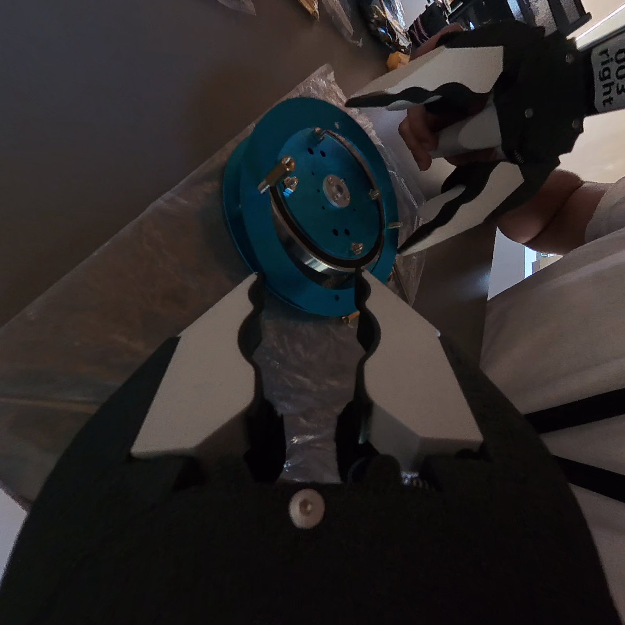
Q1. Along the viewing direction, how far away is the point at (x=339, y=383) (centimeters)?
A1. about 17.7 centimeters

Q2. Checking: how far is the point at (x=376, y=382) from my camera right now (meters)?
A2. about 0.078 meters

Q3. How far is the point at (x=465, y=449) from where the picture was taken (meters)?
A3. about 0.064 meters

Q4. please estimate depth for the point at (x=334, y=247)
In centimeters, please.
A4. about 16.2 centimeters

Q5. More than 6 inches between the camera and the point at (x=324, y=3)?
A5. yep

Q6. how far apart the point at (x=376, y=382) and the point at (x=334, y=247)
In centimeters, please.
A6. about 10.0 centimeters

